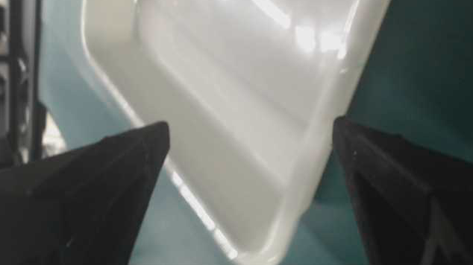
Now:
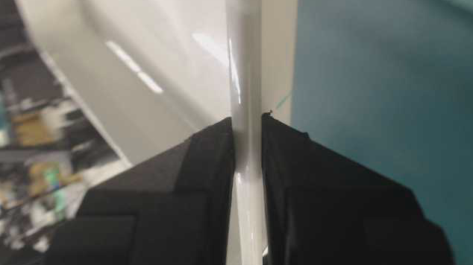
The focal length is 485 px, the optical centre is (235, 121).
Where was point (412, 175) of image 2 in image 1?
out of view
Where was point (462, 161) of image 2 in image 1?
out of view
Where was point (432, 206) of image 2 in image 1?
out of view
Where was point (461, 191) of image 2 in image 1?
out of view
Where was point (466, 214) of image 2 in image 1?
out of view
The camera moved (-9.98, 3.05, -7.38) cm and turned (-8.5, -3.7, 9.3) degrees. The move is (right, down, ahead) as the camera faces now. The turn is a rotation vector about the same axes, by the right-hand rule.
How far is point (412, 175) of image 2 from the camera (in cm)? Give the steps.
In image 1: out of view, so can't triangulate
Depth ~ 42.9 cm
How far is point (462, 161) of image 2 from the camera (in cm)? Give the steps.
In image 1: out of view, so can't triangulate
Depth ~ 38.2 cm
